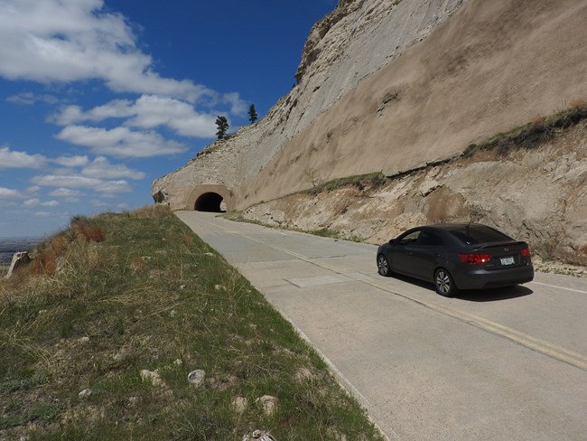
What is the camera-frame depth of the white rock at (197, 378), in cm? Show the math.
Edges: (187, 377), (205, 377)
Real size across the line of sight ≈ 19.4 cm
Apparent size = 205 − 187 = 18 px
Focal length ≈ 360 px
Depth = focal length × real size ÷ apparent size = 360 × 19.4 ÷ 18 = 388.0 cm
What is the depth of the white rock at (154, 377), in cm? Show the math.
Edges: (140, 371), (164, 383)
Real size across the line of sight ≈ 29.9 cm
Apparent size = √((164 − 140)² + (383 − 371)²) = 27 px
Depth = focal length × real size ÷ apparent size = 360 × 29.9 ÷ 27 = 398.7 cm
